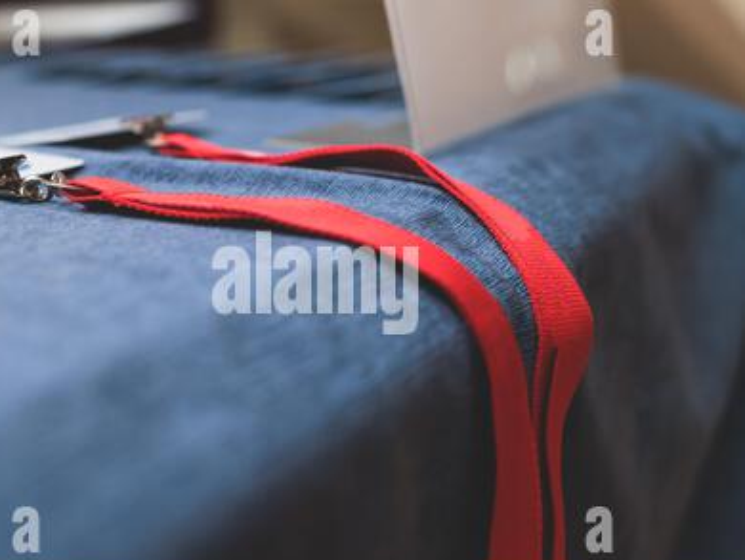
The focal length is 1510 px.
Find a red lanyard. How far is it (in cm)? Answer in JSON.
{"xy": [470, 302], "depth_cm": 45.1}
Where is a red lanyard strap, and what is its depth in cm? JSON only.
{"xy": [436, 270], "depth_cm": 44.9}
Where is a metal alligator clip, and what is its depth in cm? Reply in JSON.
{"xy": [18, 182], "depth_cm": 51.2}
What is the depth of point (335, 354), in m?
0.415
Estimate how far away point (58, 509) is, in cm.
35.3
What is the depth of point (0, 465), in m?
0.355
